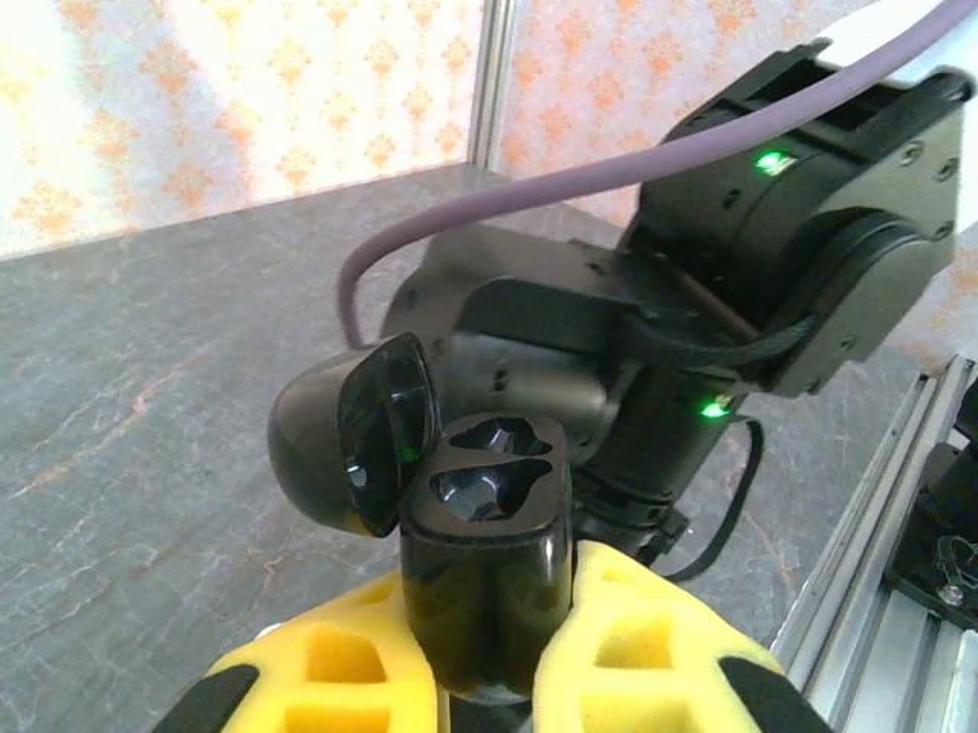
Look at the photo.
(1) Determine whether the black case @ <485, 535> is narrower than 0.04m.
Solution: yes
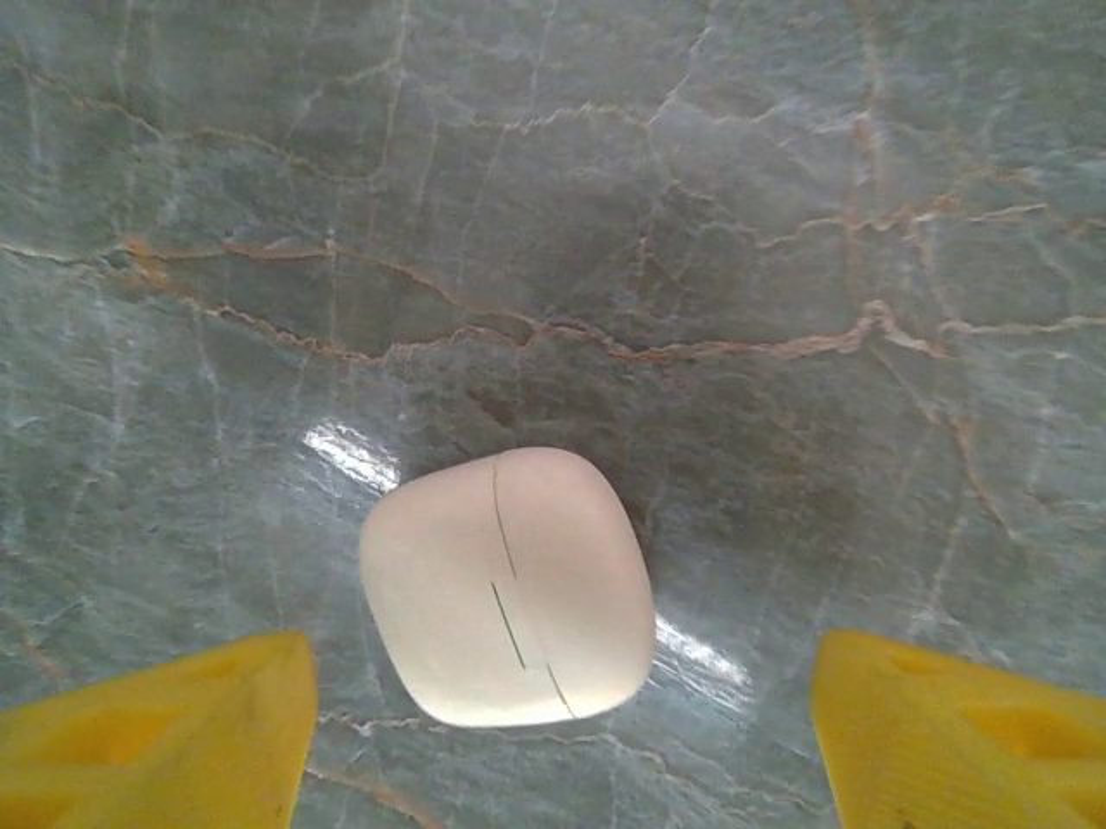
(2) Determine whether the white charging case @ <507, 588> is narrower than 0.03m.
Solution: no
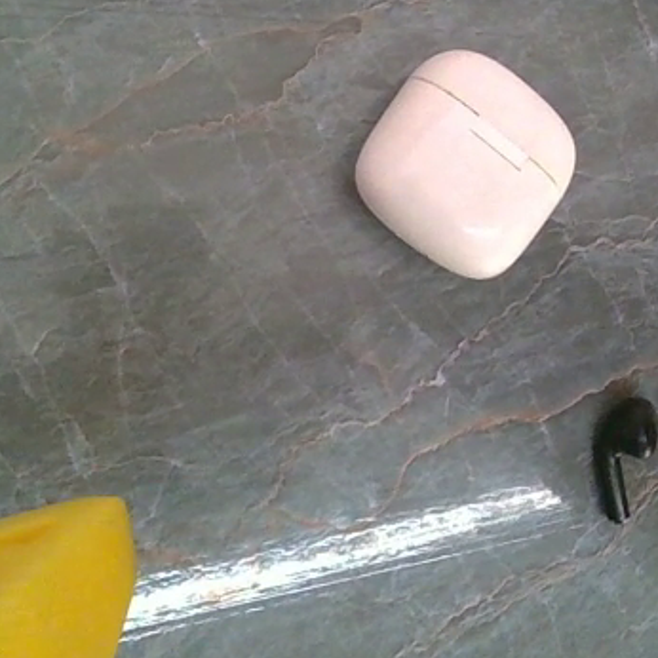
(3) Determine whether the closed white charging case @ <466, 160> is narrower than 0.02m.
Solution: no
